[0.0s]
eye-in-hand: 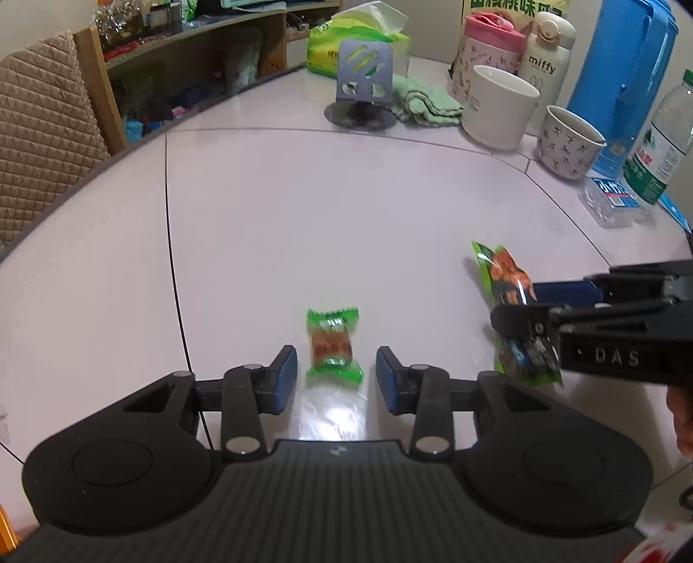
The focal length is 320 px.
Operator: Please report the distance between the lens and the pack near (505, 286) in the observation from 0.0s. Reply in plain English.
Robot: It's about 7.4 inches away.
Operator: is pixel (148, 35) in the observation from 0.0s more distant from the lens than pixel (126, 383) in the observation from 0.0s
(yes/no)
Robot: yes
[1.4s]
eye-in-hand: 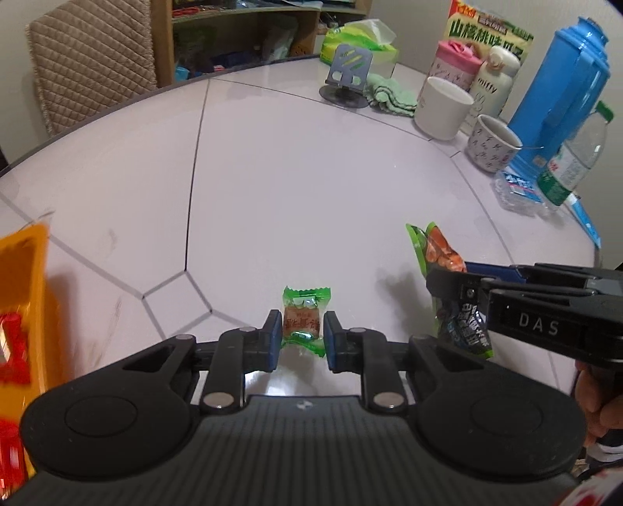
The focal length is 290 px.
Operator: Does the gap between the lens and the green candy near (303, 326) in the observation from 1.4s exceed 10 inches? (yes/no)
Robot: no
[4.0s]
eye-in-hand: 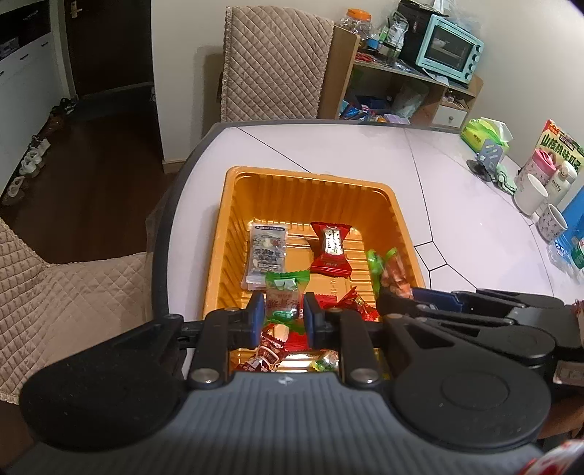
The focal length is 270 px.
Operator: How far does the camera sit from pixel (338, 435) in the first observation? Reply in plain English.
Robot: Pixel (338, 435) in the first observation sits about 6.1 inches away.
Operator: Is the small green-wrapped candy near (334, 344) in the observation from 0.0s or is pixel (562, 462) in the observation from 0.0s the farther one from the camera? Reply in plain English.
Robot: The small green-wrapped candy near (334, 344) in the observation from 0.0s is the more distant one.
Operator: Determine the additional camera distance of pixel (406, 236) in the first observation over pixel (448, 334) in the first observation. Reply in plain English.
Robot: Something like 1.9 inches.
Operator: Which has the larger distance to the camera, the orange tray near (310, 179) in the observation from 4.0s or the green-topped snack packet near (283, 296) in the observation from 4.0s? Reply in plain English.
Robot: Farther: the orange tray
